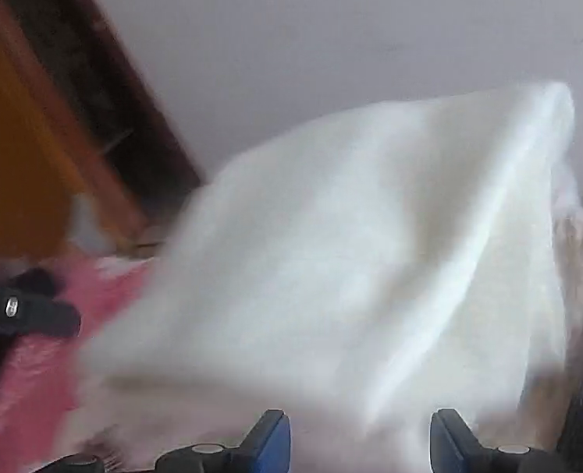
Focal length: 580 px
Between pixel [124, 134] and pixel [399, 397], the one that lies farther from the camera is pixel [124, 134].
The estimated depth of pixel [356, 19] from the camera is 1.194 meters.
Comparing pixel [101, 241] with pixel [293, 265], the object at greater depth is pixel [101, 241].
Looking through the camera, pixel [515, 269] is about 0.209 meters away.
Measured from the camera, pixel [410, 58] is 1.184 meters away.
